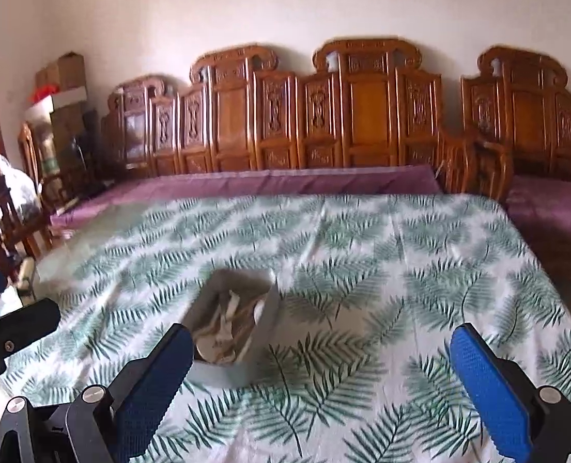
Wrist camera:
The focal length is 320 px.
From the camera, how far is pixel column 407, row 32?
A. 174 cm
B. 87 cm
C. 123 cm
C.
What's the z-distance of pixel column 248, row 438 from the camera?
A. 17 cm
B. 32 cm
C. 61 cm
B.
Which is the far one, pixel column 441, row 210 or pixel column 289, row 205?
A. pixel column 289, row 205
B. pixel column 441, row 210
A.
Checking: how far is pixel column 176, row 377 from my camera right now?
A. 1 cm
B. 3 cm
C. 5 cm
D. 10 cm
D.
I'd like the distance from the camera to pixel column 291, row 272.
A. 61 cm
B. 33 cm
A.
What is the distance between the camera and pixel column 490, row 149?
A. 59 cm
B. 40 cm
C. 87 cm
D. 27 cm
C.
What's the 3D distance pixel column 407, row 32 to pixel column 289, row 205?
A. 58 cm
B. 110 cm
B.
